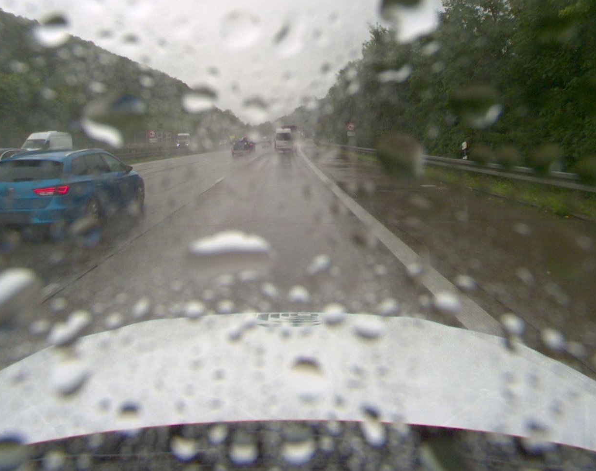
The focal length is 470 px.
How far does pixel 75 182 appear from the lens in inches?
280

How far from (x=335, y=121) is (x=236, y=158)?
9.89 metres

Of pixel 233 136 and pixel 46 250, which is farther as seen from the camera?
pixel 233 136

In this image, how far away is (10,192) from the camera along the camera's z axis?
18.1 feet

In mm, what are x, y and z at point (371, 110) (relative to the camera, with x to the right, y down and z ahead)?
(7676, -12956, 48065)

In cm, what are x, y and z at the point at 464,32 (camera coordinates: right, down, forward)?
(673, -805, 1806)

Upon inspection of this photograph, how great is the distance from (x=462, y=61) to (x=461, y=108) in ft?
10.6

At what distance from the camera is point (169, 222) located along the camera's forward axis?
8.59 meters

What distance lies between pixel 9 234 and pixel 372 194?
39820mm

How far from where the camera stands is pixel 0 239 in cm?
580

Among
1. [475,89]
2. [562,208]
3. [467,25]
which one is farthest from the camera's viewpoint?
[475,89]

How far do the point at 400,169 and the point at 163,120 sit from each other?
97.2ft

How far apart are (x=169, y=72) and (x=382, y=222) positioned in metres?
39.3

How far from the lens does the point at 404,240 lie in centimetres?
706

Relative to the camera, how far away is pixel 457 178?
14635mm

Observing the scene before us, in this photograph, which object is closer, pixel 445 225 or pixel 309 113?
pixel 445 225

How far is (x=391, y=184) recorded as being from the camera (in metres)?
44.1

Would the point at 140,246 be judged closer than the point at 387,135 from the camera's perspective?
Yes

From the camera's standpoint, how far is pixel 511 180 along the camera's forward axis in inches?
523

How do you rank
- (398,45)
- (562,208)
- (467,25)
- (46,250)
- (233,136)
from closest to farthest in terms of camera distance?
(46,250) → (562,208) → (467,25) → (398,45) → (233,136)

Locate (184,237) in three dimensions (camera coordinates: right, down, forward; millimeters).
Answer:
(-1743, 8, 7221)

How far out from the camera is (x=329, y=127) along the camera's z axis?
43692 mm

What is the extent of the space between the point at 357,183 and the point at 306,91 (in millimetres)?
9859
